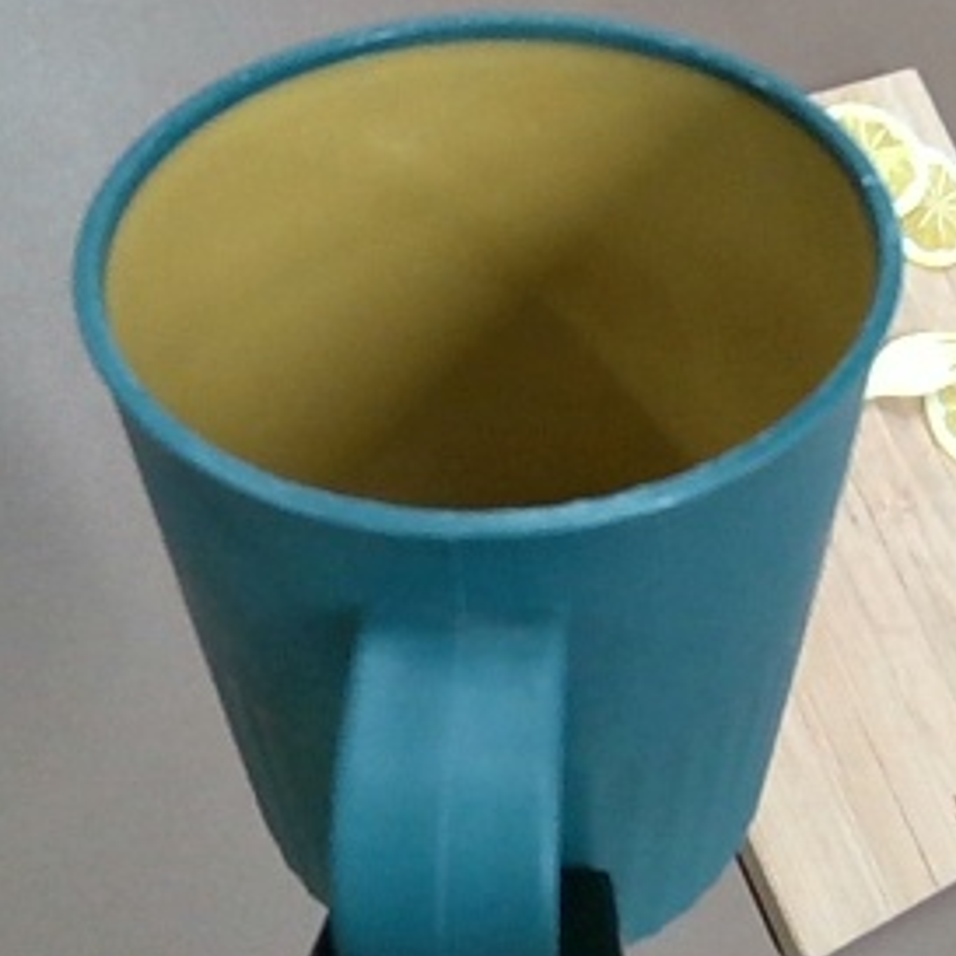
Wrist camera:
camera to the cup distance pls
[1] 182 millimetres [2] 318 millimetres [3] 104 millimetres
1
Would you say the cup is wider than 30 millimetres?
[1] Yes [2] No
1
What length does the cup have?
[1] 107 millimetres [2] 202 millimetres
1
